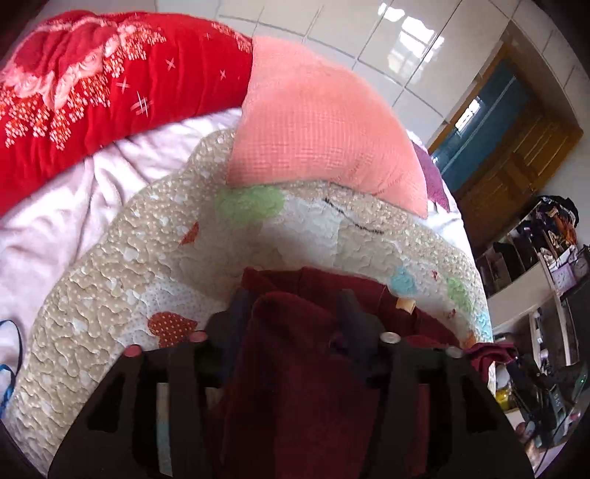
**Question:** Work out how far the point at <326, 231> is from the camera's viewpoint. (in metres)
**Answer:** ~0.30 metres

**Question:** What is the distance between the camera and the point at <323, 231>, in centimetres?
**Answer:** ~30 centimetres

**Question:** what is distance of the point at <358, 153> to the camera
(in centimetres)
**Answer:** ~30 centimetres

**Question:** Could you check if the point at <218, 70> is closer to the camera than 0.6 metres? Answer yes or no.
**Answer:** yes

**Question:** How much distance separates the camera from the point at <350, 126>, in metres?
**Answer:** ~0.28 metres

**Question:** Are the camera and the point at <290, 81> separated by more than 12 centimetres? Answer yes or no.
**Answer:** yes

